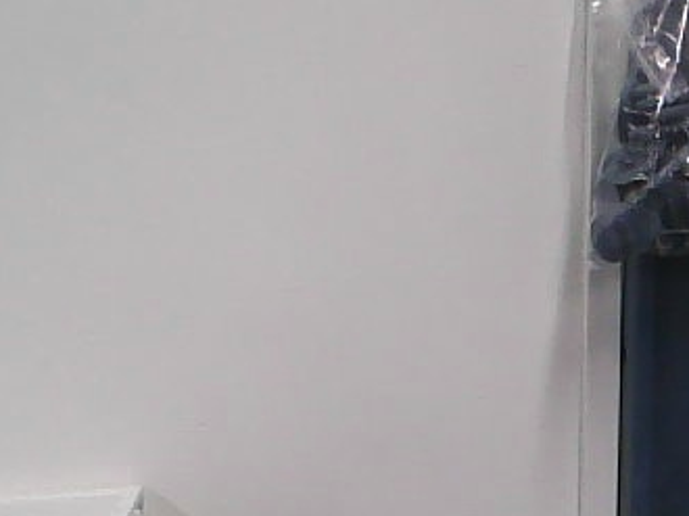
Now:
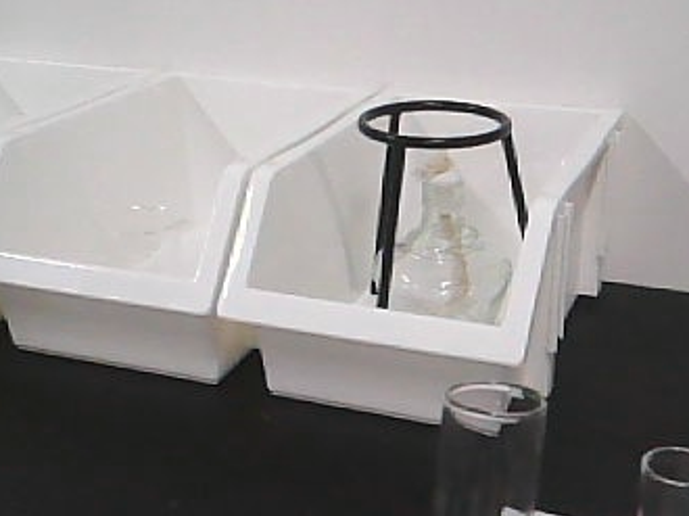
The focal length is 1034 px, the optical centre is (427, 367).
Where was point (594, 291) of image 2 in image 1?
out of view
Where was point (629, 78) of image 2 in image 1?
[140, 460]
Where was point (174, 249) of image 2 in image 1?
out of view
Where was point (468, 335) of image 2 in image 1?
out of view
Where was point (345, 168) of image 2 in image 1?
out of view
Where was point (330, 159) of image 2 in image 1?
out of view
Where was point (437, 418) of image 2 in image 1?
out of view
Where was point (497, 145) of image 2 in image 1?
out of view
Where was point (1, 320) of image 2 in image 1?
out of view
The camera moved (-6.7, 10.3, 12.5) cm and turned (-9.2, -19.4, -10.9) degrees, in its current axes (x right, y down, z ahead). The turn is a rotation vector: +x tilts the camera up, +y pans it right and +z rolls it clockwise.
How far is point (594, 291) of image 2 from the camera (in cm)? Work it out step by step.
In image 1: out of view, so can't triangulate
Estimated depth ≈ 64.9 cm
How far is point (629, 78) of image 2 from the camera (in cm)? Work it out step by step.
In image 1: (140, 460)
Lens distortion: small
With the camera's turn undone = (140, 460) rotated by (9.2, 19.4, 10.9) degrees = (500, 271)
Disparity in y = 271 − 78 = 193 px
Pixels from centre = 271 − 367 = -96 px
Depth = (focal length × move down − pixels from centre × move ahead) / disparity = (1034 × 10.3 − (-96) × 12.5) / 193 = (10650.2 − (-1200)) / 193 = 11850.2 / 193 = 61.4 cm
